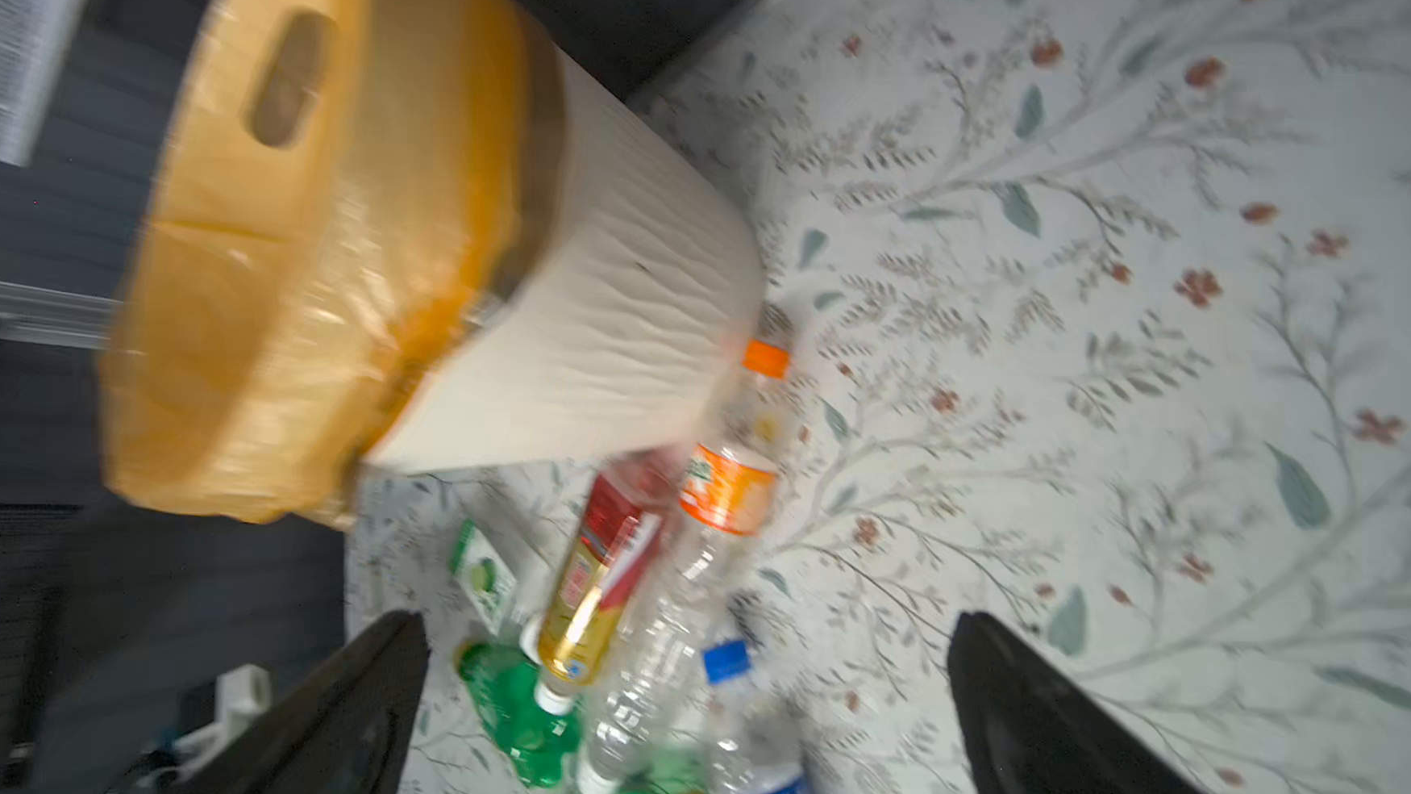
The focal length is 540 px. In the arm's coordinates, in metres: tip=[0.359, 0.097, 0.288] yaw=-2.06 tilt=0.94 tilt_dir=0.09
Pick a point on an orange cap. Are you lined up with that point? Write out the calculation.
Orange cap: pixel (767, 358)
Going straight down, the gripper lands at: (972, 539)
Error right in the picture ≈ -0.099 m
Error up in the picture ≈ 0.103 m
Picture right, in the arm's axes = (cos(yaw), sin(yaw)) = (cos(-2.06), sin(-2.06)) = (-0.470, -0.883)
Picture up, in the arm's axes = (-sin(yaw), cos(yaw)) = (0.883, -0.470)
Move = error right * picture right + error up * picture up = -0.099 * (-0.470, -0.883) + 0.103 * (0.883, -0.470) = (0.137, 0.039) m
Goal = tip + move = (0.359, 0.097) + (0.137, 0.039) = (0.496, 0.136) m
Distance to move = sqrt(0.137^2 + 0.039^2) = 0.142 m
Lined up (within 0.02 m)? 0.142 >= 0.02, so no
